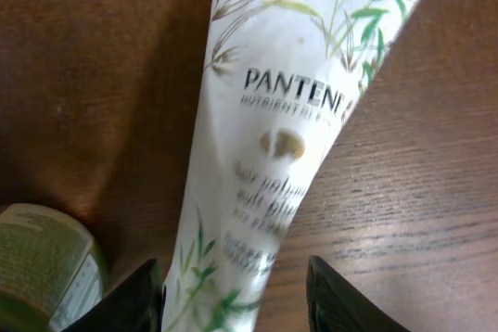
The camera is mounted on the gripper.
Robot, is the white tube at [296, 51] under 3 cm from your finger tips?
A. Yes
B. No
B
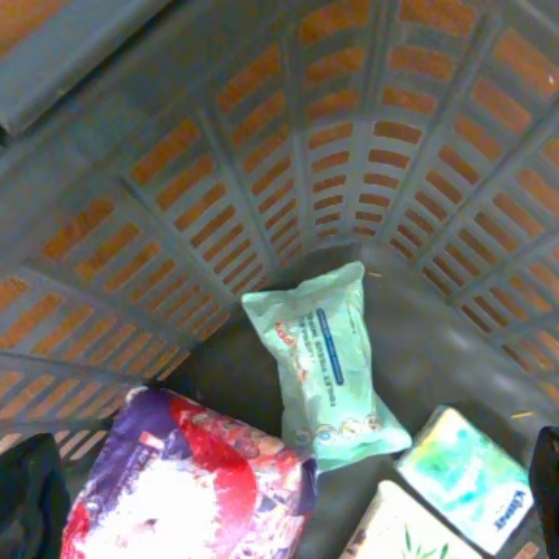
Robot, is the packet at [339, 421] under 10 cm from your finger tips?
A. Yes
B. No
B
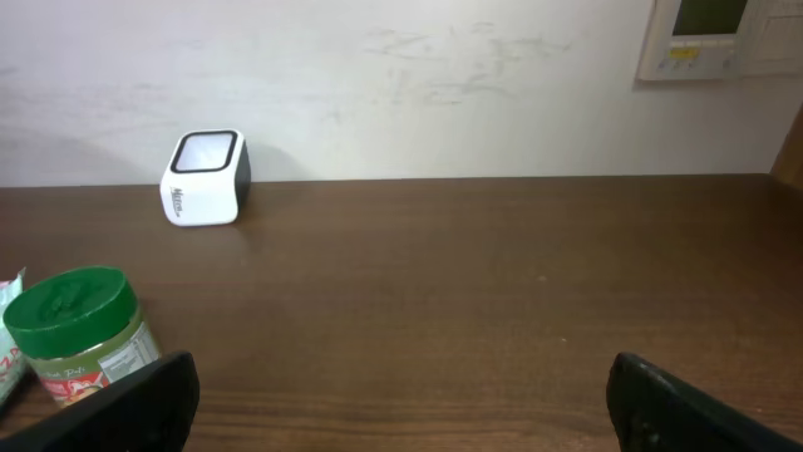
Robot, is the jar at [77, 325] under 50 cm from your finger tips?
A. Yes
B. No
A
